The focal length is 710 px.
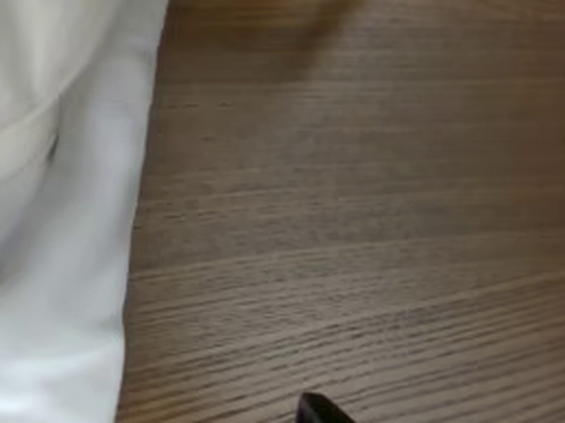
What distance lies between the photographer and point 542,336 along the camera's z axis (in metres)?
0.377

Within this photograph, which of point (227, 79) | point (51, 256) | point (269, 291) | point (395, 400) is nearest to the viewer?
point (51, 256)

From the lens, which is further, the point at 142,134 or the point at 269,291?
the point at 269,291

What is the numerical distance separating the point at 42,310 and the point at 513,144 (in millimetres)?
217

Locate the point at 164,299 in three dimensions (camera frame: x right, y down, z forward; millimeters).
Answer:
(-42, 31, 248)

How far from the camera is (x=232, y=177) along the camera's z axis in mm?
251

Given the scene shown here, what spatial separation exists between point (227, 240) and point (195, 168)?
0.031 m

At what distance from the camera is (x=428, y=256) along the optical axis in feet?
1.042

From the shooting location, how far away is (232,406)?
278 mm

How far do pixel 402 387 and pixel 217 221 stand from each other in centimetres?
12.9

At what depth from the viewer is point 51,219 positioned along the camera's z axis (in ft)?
0.658

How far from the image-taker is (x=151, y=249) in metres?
0.240

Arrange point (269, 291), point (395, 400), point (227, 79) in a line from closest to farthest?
point (227, 79), point (269, 291), point (395, 400)

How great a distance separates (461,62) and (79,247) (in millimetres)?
174

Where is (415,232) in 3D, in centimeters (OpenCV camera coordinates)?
(5.2, 0.8, 31.0)

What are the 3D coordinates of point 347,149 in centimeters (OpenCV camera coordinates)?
(2.3, -2.4, 27.8)

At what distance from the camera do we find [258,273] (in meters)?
0.269

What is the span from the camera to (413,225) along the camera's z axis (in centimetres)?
30.8

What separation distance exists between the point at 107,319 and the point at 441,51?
0.167 meters

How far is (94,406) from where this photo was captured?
228mm

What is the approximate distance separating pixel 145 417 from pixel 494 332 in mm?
176
